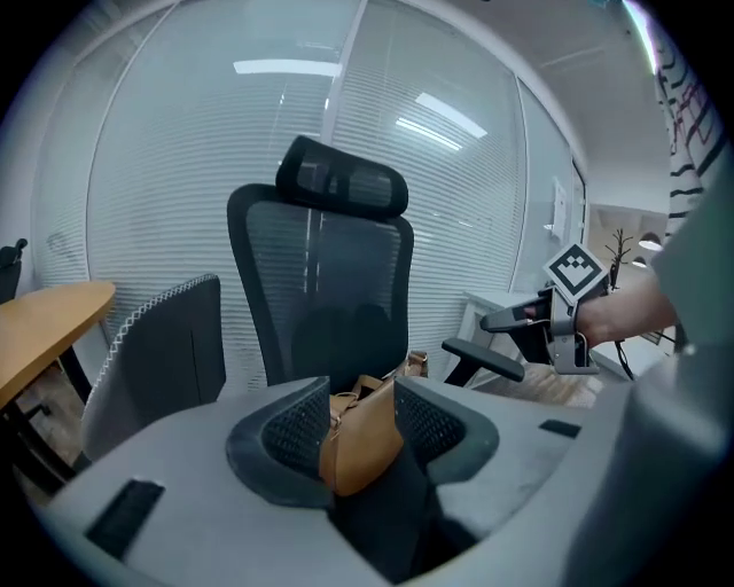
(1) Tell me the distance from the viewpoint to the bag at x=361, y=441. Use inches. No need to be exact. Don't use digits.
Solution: Ten inches
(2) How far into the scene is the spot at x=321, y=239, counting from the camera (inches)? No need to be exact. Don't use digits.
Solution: Sixteen inches
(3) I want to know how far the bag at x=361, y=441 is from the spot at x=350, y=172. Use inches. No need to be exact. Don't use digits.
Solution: Twenty-three inches
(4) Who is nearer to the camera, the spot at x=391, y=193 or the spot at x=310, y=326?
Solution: The spot at x=310, y=326
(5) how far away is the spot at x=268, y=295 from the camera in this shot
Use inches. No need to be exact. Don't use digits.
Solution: Thirteen inches
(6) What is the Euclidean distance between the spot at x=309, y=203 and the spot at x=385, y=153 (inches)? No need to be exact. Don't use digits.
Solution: Fourteen inches
